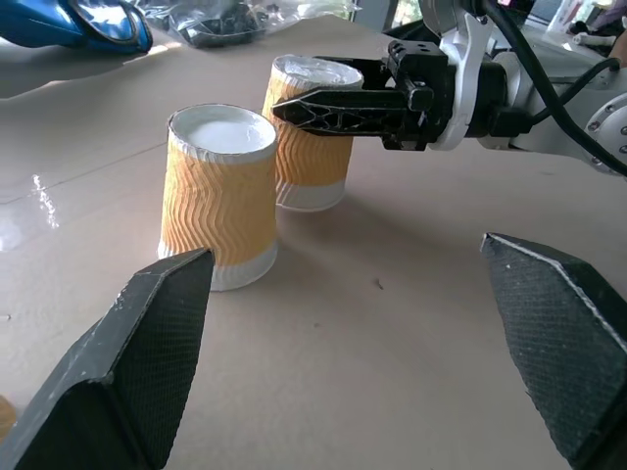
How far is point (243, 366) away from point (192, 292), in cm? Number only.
11.2
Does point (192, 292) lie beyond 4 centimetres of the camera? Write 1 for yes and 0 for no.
1
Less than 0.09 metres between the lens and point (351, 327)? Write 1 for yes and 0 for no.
0
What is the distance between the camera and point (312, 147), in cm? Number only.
23.9
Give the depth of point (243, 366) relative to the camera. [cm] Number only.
18.6
